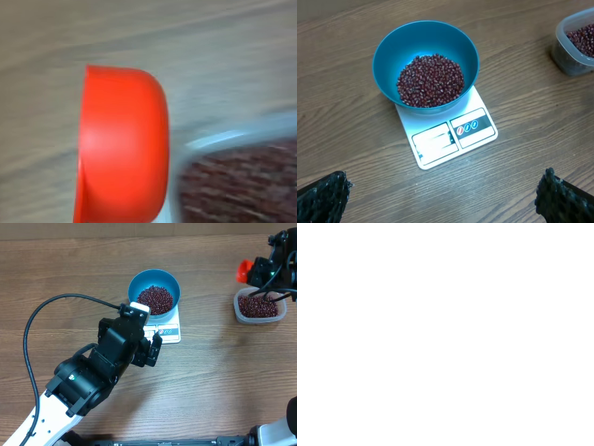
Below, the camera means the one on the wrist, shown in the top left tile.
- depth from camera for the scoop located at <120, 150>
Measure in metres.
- 0.105 metres
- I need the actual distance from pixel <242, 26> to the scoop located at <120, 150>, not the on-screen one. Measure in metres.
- 0.253 metres
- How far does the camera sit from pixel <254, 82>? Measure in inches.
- 12.5 inches
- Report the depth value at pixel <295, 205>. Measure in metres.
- 0.262 metres
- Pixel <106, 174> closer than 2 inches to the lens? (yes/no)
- No
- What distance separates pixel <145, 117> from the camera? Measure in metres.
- 0.110 metres
